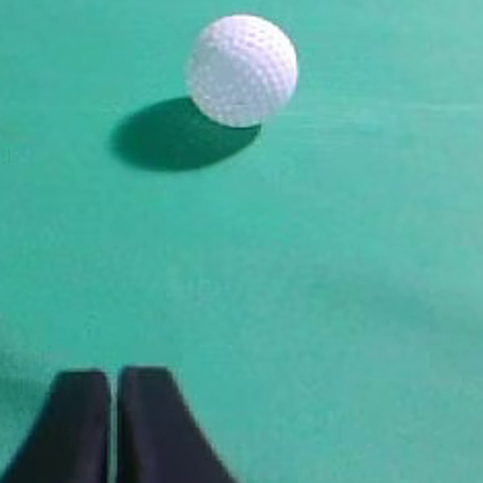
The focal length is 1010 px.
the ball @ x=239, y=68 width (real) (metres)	0.035
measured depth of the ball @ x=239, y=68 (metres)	0.314
